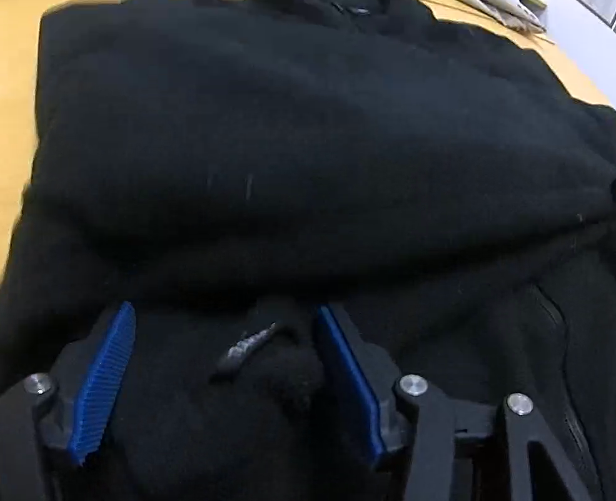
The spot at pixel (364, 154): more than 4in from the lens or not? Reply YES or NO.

YES.

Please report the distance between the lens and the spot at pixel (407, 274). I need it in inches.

Looks like 6.1in.

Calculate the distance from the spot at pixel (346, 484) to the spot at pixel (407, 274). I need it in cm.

8.4cm or so.

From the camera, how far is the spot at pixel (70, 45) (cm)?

Roughly 15.7cm from the viewpoint.

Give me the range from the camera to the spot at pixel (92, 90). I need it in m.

0.138m from the camera.

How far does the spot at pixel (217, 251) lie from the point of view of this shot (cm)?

Maybe 13.2cm.

